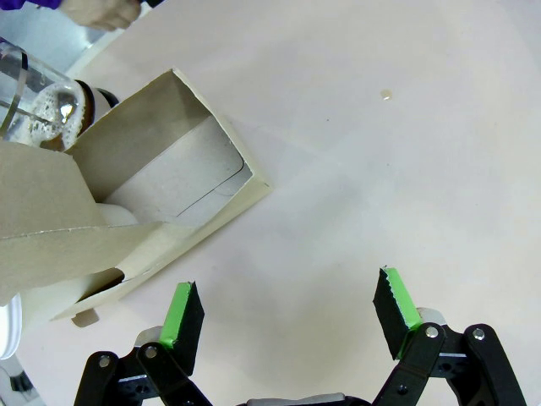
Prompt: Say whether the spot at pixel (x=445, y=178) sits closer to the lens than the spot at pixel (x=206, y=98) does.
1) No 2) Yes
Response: 2)

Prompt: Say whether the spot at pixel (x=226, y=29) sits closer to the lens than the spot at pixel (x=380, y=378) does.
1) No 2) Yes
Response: 1)

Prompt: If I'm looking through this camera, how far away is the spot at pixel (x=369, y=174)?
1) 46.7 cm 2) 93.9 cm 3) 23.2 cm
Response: 3)

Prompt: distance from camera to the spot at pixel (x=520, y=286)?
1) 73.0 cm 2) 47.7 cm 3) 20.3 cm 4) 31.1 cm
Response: 3)

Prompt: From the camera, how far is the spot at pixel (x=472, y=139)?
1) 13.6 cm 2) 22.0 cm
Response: 2)

